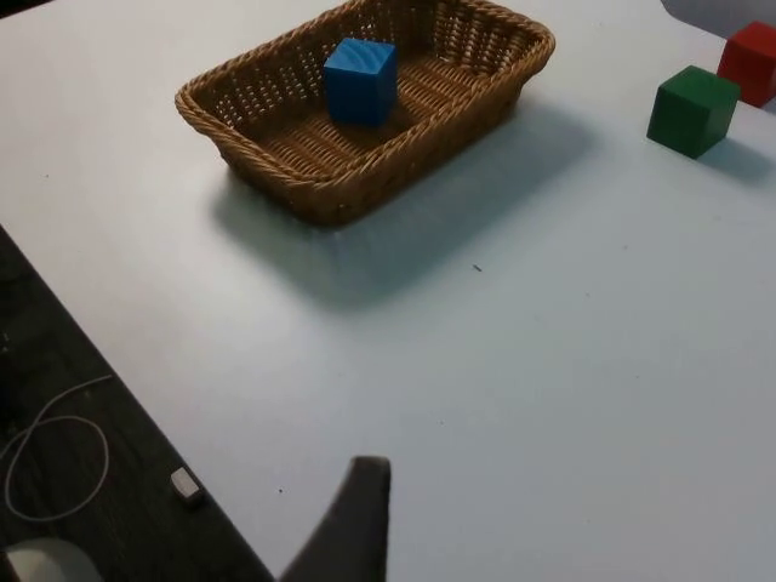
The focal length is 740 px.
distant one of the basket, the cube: The cube.
